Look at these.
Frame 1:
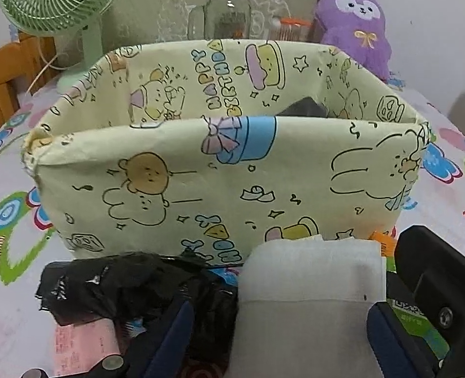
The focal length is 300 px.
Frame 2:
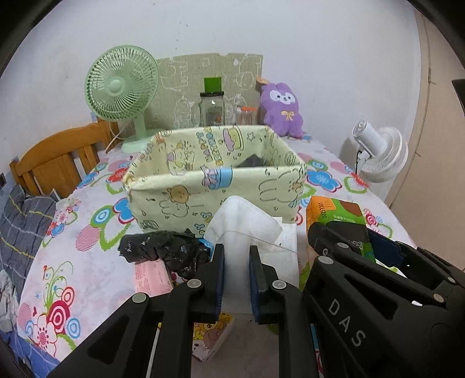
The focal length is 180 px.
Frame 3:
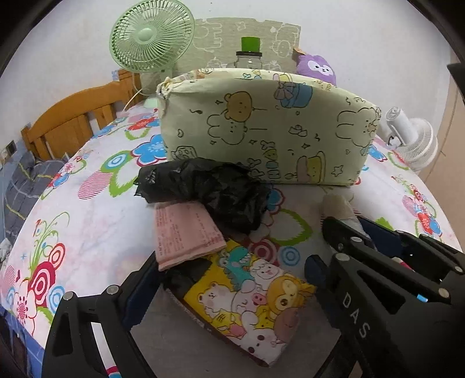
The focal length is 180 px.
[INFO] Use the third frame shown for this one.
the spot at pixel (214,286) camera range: 8.3 centimetres.
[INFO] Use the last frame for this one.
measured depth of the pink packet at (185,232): 10.2 centimetres.
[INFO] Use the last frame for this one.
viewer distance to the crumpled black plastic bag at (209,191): 11.8 centimetres.
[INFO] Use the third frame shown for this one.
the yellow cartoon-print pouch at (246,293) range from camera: 8.0 centimetres.
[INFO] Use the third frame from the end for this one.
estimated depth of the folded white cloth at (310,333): 10.3 centimetres.
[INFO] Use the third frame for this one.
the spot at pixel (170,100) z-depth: 10.4 centimetres.
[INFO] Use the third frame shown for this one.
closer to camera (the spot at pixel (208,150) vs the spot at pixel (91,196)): The spot at pixel (208,150).
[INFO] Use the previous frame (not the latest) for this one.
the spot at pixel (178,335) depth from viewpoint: 4.5 centimetres.
